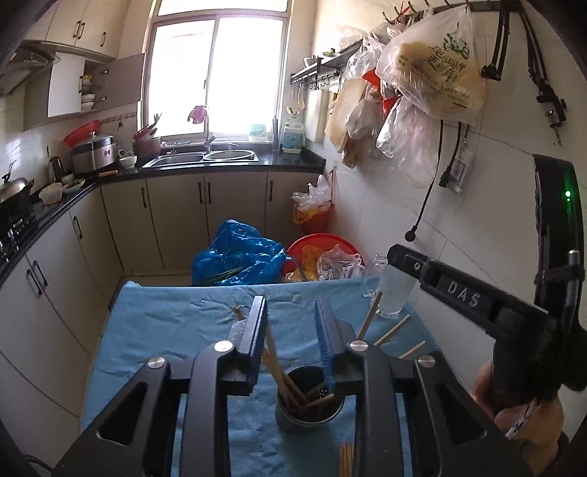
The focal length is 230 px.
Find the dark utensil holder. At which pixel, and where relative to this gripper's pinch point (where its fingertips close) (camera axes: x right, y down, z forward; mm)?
(310, 404), offset (23, 159, 92)

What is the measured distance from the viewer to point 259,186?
1.289 meters

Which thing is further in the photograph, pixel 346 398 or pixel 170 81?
pixel 170 81

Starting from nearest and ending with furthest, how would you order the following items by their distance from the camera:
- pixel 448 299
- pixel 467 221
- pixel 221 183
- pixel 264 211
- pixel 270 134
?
pixel 448 299 < pixel 467 221 < pixel 221 183 < pixel 264 211 < pixel 270 134

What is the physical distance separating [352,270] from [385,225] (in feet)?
0.705

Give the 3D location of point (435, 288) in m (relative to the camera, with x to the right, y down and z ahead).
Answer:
(0.073, 0.022, 0.096)

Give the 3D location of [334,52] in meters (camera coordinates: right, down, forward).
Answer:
(0.196, -0.890, 0.750)

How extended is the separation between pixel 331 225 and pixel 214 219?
2.301ft

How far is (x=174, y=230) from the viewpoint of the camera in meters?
1.297

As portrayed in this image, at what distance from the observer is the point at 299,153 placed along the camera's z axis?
1628 millimetres

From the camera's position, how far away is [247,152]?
1471mm

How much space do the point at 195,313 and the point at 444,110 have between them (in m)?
0.696

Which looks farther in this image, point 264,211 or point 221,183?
point 264,211

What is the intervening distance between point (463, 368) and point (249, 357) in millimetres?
659

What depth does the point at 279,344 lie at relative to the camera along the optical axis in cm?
38.7

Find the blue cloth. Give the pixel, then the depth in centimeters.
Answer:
(165, 330), 36.6 centimeters

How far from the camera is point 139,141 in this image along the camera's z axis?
3.925 feet

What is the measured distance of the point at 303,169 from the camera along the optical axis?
51.01 inches

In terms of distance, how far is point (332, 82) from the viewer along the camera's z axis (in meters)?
1.031
